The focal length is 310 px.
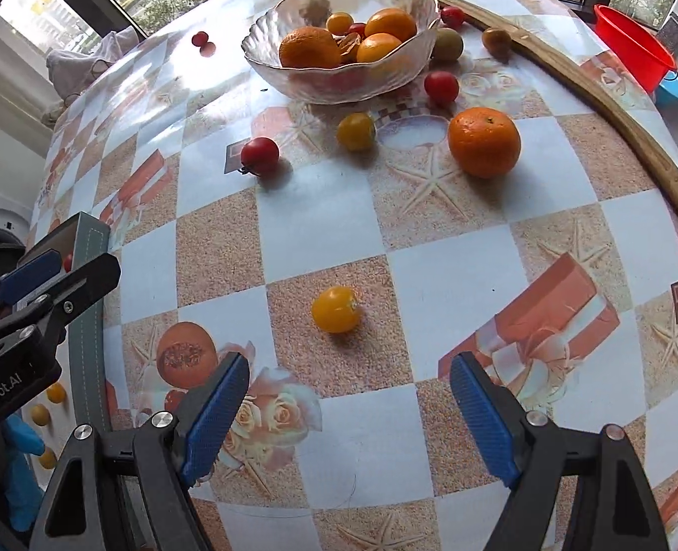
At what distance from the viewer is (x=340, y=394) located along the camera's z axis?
14.1 centimetres

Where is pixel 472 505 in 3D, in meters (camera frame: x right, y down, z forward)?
(0.066, 0.116, 0.111)

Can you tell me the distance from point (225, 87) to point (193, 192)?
0.344ft

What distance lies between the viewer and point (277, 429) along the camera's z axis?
145 mm

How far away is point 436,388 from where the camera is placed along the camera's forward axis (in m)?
0.13

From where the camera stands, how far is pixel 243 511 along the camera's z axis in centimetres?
13.8

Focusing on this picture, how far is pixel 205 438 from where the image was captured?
0.07 meters

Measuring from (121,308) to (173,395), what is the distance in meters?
0.09

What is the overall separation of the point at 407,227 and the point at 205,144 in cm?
16.5

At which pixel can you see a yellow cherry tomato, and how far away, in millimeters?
[336,308], 134 millimeters

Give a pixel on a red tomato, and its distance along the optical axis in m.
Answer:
(259,155), 0.164 m

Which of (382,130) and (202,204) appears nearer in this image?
(382,130)

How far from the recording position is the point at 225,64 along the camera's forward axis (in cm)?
22.5

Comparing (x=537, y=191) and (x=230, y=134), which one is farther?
(x=230, y=134)

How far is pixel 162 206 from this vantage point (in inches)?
7.87

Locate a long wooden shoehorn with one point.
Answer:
(605, 100)

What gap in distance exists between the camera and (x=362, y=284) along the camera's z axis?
0.494ft

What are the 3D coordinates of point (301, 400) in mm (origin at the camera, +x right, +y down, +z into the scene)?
(-19, 63, 145)

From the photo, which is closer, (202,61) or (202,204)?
(202,204)

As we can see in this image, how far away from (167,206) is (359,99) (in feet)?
0.51

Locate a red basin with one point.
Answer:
(635, 48)
